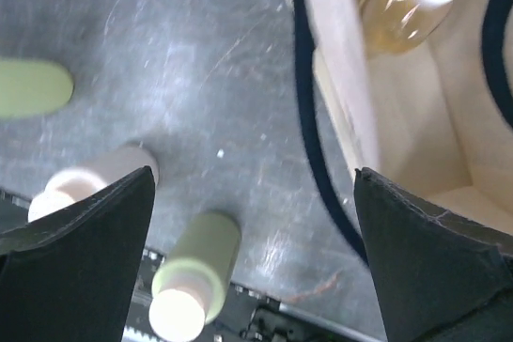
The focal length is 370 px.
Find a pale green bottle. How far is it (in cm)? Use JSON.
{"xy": [189, 287], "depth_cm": 30.8}
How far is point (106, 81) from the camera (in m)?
0.435
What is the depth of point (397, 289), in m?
0.104
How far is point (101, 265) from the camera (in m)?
0.100
